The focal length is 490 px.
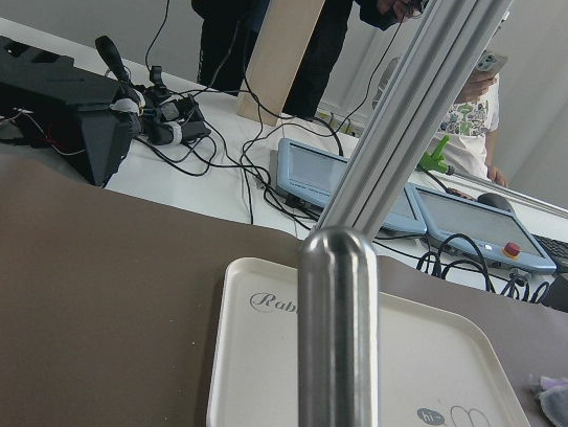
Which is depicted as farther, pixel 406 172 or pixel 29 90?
pixel 29 90

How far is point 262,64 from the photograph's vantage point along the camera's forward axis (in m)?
1.042

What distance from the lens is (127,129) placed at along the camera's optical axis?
70.9cm

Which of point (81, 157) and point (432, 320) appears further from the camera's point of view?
point (81, 157)

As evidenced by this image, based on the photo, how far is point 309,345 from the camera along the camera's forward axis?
0.113m

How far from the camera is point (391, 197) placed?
526 millimetres

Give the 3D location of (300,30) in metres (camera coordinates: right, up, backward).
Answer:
(0.035, 0.378, -1.003)

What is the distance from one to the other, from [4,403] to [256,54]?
34.13 inches

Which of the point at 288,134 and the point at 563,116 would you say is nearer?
the point at 288,134

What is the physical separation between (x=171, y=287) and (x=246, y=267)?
84 millimetres

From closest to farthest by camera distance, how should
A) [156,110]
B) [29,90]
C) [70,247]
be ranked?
[70,247] < [29,90] < [156,110]

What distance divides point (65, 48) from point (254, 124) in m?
0.430

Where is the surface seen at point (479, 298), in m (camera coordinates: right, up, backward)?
(0.257, -0.112, -0.632)

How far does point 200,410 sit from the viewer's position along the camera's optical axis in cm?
35.8

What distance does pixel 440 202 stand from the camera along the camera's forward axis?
1.045m

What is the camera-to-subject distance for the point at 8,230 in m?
0.432

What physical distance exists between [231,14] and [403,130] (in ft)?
3.092

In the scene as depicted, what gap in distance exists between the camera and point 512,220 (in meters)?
1.104

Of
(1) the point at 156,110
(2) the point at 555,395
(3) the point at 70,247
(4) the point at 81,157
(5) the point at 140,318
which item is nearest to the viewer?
(5) the point at 140,318

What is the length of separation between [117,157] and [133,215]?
0.234 meters

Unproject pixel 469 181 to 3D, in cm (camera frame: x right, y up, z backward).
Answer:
(49.0, 8.4, -126.9)

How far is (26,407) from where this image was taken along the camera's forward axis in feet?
1.039

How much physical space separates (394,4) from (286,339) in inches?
40.56
